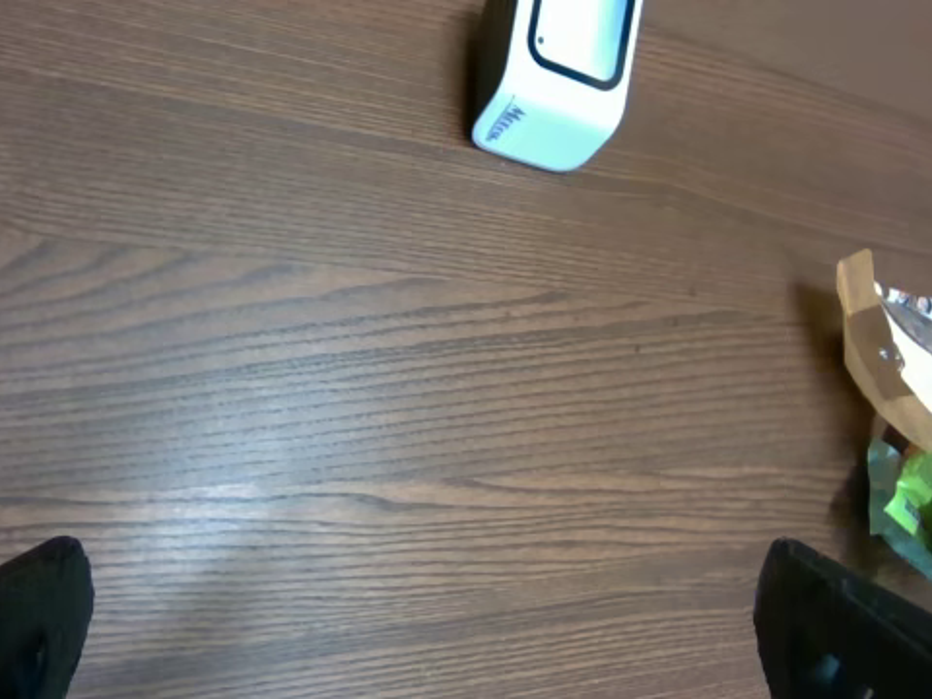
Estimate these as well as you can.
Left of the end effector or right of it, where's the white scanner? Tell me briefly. The white scanner is positioned to the gripper's right.
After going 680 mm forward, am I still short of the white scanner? no
